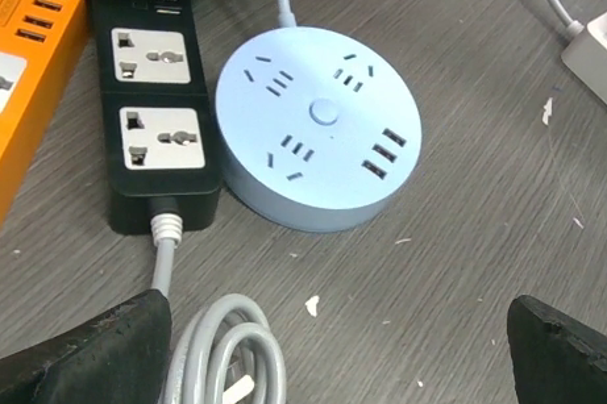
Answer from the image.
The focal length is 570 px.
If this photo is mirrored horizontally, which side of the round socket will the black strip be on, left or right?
Right.

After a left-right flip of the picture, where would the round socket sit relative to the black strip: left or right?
Left.

